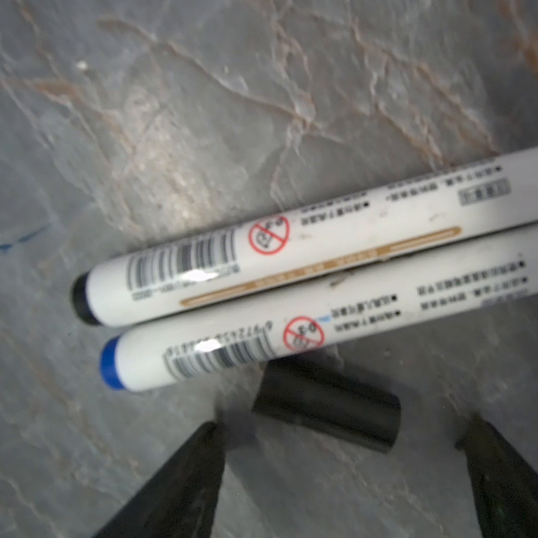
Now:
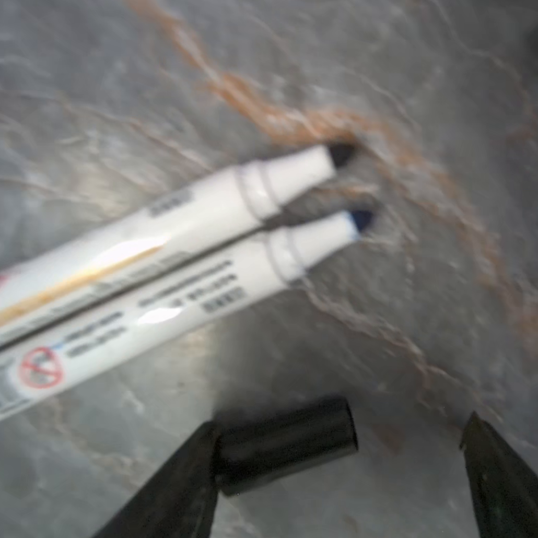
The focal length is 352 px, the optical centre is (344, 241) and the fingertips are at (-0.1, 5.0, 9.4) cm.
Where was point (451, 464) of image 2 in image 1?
out of view
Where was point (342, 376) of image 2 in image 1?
out of view
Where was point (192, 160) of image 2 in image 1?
[471, 120]
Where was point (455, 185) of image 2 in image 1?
out of view
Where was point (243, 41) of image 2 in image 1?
out of view
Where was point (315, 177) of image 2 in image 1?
out of view
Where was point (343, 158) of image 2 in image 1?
out of view
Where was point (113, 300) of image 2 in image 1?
[388, 264]
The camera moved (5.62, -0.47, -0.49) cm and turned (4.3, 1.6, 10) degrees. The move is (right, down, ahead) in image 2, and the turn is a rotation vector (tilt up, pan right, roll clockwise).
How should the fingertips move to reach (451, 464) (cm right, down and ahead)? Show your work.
Match in image 1: out of view, so can't triangulate
Depth by eye ≈ 10.1 cm
Right of the camera ≈ 3.1 cm
Down from the camera ≈ 6.0 cm
Offset = (right, down, depth) - fingertips = (3.1, 6.0, 10.1) - (-0.1, 5.0, 9.4) = (3.2, 1.0, 0.7) cm
Between the fingers? maybe
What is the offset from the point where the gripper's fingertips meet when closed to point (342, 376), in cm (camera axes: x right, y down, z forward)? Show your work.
Match in image 1: out of view, so can't triangulate
Depth by eye ≈ 9.4 cm
Right of the camera ≈ -0.1 cm
Down from the camera ≈ 3.4 cm
Offset = (right, down, depth) - fingertips = (-0.1, 3.4, 9.4) - (-0.1, 5.0, 9.4) = (0.0, -1.6, 0.0) cm
Between the fingers? maybe
